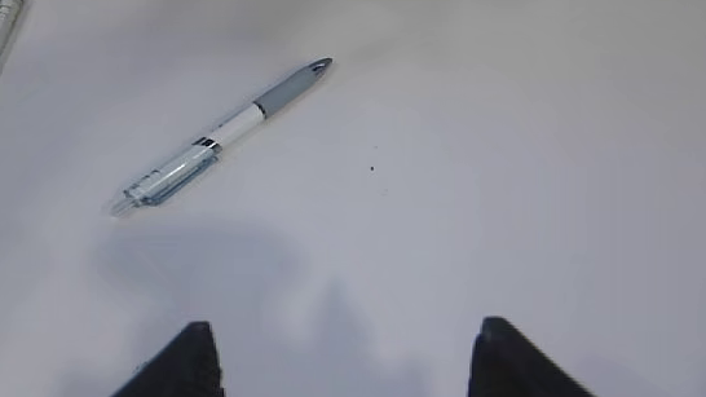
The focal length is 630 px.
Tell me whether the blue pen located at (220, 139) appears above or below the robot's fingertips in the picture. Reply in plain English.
In the picture, the blue pen located at (220, 139) is above the robot's fingertips.

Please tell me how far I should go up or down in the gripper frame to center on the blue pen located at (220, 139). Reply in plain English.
For the arm to point straight at the blue pen located at (220, 139), its up/down shift in gripper coordinates is 3.4 cm down.

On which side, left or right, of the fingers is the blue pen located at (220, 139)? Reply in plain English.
Aligning the TCP with the blue pen located at (220, 139) requires a shift to the left.

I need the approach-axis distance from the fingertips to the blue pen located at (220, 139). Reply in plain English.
The axial distance from the jaws to the blue pen located at (220, 139) is 22.2 cm.

